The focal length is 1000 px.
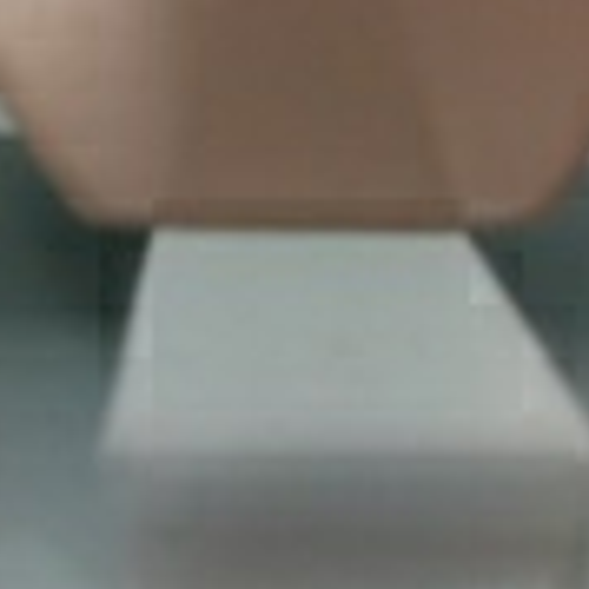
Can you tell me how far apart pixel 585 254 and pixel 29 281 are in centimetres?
6.6

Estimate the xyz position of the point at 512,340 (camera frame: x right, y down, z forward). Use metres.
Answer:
(0.010, 0.002, 0.047)

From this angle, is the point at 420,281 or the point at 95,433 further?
the point at 95,433

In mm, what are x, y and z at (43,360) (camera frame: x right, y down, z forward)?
(-28, 7, 111)

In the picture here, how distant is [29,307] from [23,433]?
14 millimetres

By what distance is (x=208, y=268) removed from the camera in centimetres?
5.5

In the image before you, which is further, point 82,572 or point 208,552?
point 82,572

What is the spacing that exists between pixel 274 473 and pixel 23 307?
0.256 feet

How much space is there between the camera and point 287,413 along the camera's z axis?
40 millimetres

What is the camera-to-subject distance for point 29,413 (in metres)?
0.111

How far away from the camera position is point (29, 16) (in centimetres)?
5.6

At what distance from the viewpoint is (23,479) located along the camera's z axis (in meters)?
0.112

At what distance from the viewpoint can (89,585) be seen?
0.113 meters

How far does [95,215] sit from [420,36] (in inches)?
0.85

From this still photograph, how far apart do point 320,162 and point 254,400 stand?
22 millimetres

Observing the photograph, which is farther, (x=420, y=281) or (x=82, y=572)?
(x=82, y=572)

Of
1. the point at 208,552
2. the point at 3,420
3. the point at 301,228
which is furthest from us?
the point at 3,420

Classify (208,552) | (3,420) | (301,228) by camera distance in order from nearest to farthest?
1. (208,552)
2. (301,228)
3. (3,420)

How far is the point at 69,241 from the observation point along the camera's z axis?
11.0 centimetres

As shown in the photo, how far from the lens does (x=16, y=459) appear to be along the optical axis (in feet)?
0.366

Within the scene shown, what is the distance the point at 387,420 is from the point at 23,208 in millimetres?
79

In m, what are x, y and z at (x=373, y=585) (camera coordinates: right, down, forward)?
(0.003, 0.011, 0.039)

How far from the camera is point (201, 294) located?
5.1cm
